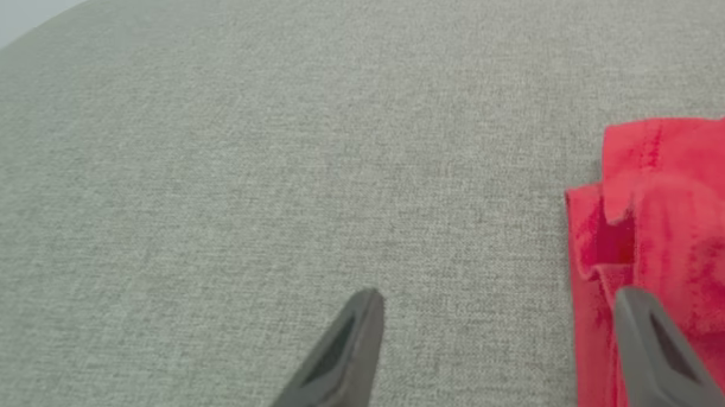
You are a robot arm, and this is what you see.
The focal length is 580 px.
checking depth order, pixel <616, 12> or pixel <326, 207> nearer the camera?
pixel <326, 207>
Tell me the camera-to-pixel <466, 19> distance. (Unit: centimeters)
30.8
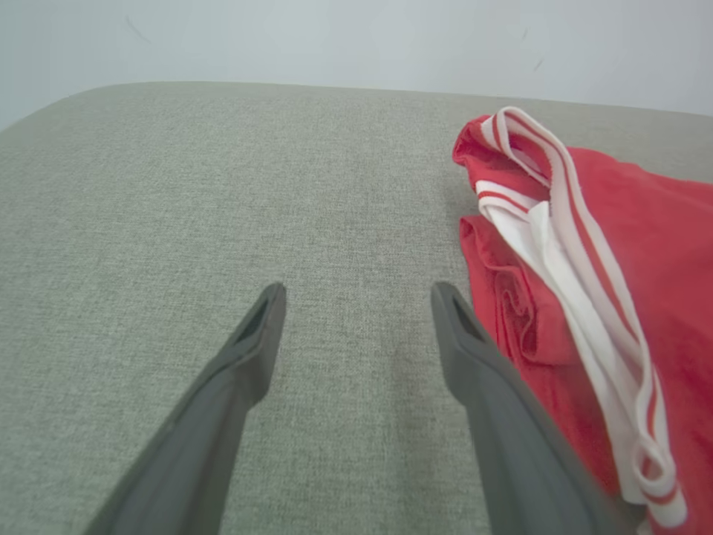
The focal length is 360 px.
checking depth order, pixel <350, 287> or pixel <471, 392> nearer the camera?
pixel <471, 392>
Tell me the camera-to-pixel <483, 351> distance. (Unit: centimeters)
8.3
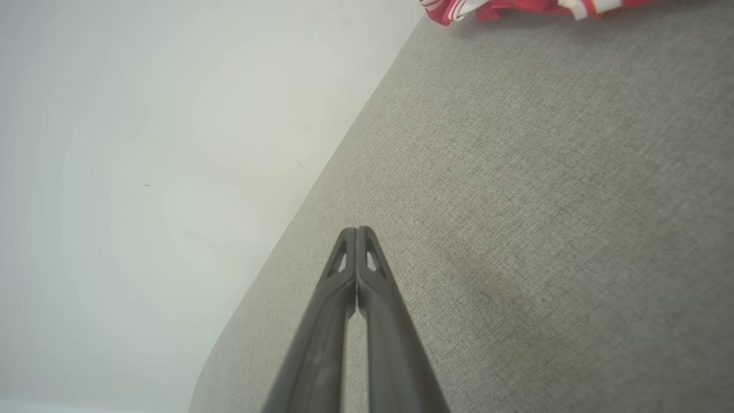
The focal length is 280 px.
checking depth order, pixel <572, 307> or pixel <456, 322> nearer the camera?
pixel <572, 307>
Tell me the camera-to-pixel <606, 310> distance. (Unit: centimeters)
10.8
